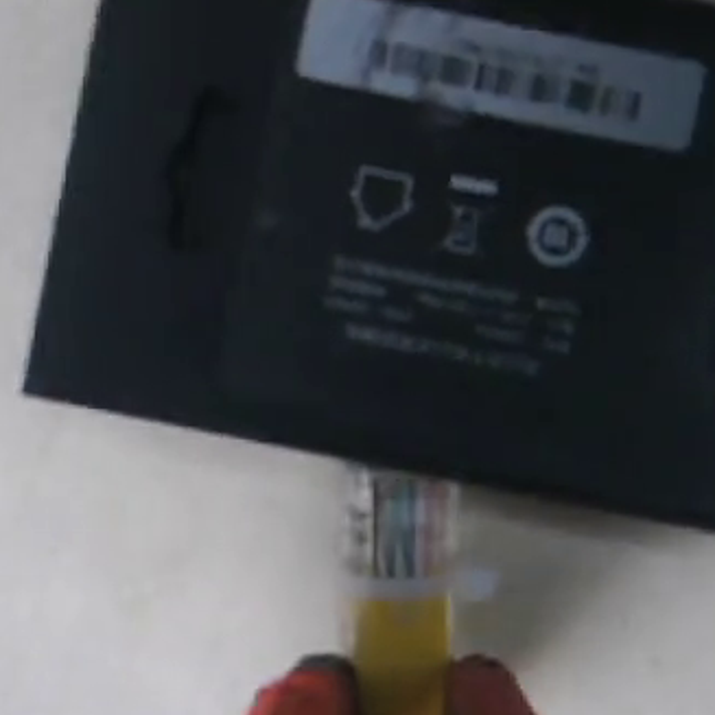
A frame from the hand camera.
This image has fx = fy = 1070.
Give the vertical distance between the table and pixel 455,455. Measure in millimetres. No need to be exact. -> 28 mm
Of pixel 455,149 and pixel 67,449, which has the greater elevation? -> pixel 455,149
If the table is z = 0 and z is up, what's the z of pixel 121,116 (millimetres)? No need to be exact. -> 27 mm
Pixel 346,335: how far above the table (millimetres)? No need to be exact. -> 28 mm
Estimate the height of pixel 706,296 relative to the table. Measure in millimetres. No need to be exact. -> 28 mm
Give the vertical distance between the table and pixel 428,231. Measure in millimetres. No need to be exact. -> 28 mm
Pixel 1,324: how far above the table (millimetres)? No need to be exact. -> 0 mm
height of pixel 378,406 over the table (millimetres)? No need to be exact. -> 28 mm
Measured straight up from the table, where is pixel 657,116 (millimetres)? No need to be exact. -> 28 mm
